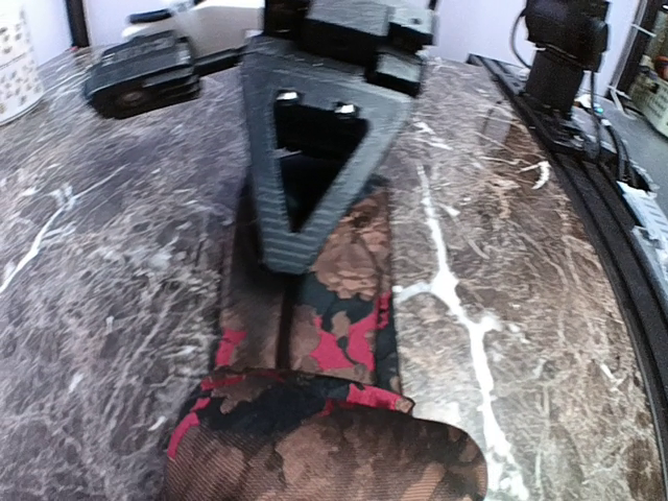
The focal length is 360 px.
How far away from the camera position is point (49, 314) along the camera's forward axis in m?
0.129

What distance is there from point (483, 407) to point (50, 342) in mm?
180

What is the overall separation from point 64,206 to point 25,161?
0.328 ft

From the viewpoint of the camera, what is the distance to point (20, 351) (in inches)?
4.48

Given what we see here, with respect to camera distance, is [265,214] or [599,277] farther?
[599,277]

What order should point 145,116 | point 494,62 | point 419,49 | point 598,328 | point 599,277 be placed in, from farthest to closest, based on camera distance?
point 494,62
point 145,116
point 599,277
point 598,328
point 419,49

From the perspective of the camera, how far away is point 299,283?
0.135 m

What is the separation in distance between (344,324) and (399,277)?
0.047m

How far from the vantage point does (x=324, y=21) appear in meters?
0.101

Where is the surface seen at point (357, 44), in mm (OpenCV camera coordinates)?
(11, -71, 108)

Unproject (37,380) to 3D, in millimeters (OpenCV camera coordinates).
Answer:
(-118, 53, 107)

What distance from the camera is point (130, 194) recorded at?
0.188 metres

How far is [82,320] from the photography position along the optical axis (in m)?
0.129

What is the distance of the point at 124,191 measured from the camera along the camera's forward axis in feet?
0.621

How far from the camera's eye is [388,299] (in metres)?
0.141

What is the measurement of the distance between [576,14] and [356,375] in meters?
0.349

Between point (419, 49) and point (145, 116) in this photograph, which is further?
point (145, 116)

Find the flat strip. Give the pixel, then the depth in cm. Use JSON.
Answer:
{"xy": [344, 314], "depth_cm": 12.7}
